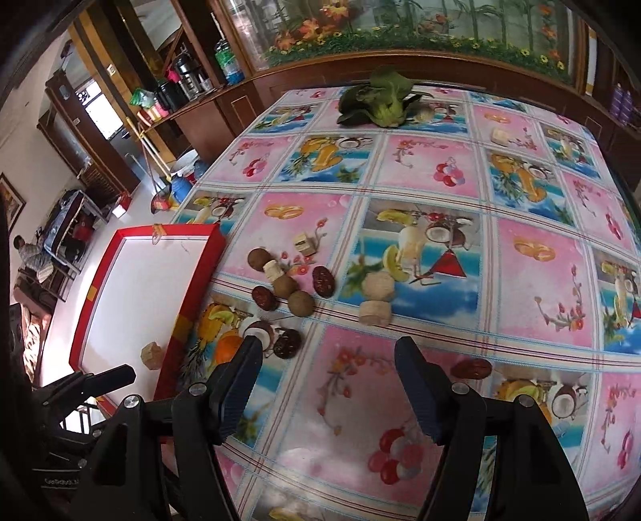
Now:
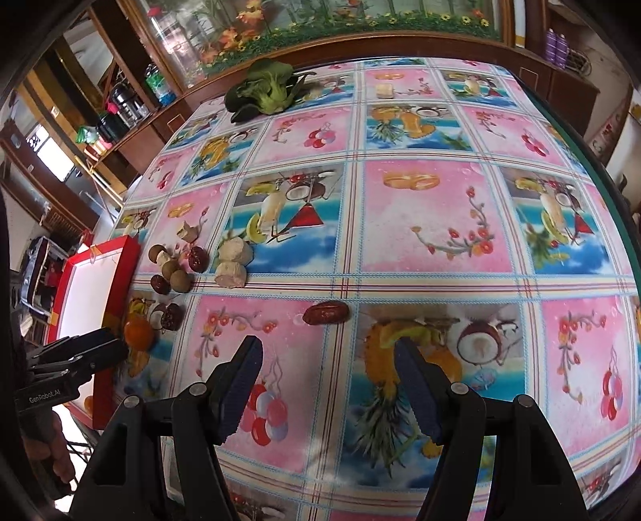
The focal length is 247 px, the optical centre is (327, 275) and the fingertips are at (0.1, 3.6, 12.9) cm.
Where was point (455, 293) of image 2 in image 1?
[557, 361]
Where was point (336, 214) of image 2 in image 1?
[477, 270]
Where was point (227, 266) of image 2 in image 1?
[379, 306]
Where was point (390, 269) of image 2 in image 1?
[519, 334]
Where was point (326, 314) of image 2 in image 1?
[479, 373]
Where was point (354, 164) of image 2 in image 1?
[489, 218]
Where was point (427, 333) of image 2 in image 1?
[537, 391]
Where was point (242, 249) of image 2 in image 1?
[393, 288]
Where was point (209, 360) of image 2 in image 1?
[338, 400]
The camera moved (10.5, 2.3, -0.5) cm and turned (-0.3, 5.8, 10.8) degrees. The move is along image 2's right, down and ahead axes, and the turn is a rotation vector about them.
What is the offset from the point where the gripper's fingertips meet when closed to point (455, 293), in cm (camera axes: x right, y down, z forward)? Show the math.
Same point in image 1: (557, 361)
Lens distortion: too large to triangulate
Estimated depth ≈ 15.7 cm
Right of the camera ≈ 9.0 cm
Down from the camera ≈ 1.2 cm
From the fingertips = (right, down, depth) - fingertips = (9.0, 1.2, 15.7) - (0.1, 3.6, 12.9) = (8.9, -2.4, 2.8) cm
If I closed now, would that point be between the fingertips? no
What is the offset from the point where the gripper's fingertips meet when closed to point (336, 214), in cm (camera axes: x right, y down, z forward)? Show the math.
Same point in image 1: (477, 270)
Lens distortion: too large to triangulate
Estimated depth ≈ 21.1 cm
Right of the camera = (x - centre x) · depth / focal length = (336 - 327) · 21.1 / 247 = 0.8 cm
Down from the camera = (y - centre y) · depth / focal length = (214 - 275) · 21.1 / 247 = -5.2 cm
From the fingertips = (right, down, depth) - fingertips = (0.8, -5.2, 21.1) - (0.1, 3.6, 12.9) = (0.7, -8.8, 8.2) cm
If I closed now, would that point be between the fingertips? no
